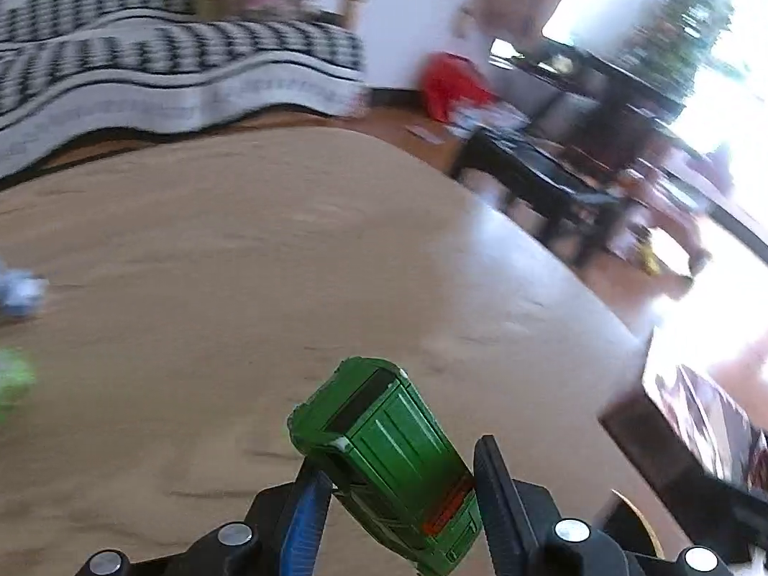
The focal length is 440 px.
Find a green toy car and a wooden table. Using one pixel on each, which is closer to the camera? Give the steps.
Green toy car: pixel (390, 449), depth ~ 10.6 cm
Wooden table: pixel (181, 277), depth ~ 28.5 cm
Depths: 10.6 < 28.5
Closer: green toy car
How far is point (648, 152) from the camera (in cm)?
125.6
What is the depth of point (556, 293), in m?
0.378
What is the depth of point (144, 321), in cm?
25.1
